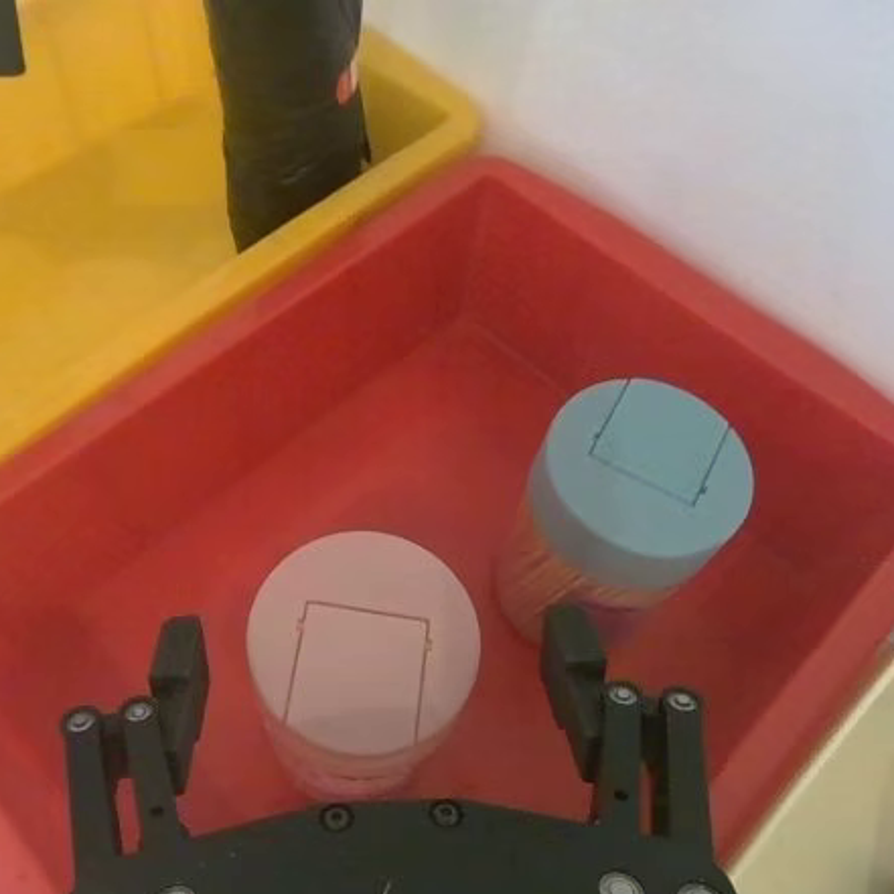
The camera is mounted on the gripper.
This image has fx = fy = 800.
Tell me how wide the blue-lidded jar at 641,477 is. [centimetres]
4.6
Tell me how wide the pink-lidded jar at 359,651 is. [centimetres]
4.8
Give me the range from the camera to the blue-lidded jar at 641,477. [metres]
0.186
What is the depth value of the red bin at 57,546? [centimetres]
22.8
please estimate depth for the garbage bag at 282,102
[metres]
0.238
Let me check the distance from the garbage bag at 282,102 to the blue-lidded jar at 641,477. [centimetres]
15.3
